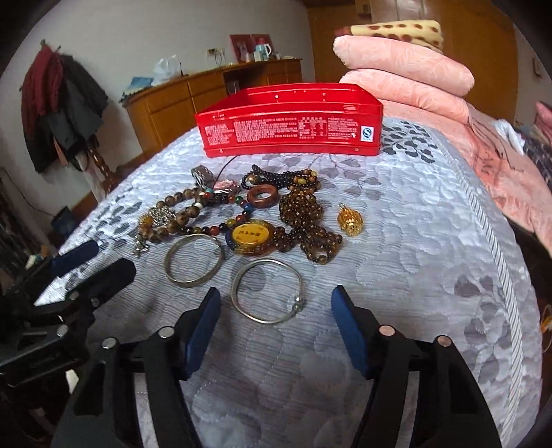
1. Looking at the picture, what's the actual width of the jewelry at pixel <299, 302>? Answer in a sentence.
The width of the jewelry at pixel <299, 302> is 4.5 centimetres.
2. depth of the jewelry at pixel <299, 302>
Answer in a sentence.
The picture puts the jewelry at pixel <299, 302> at a depth of 12.2 centimetres.
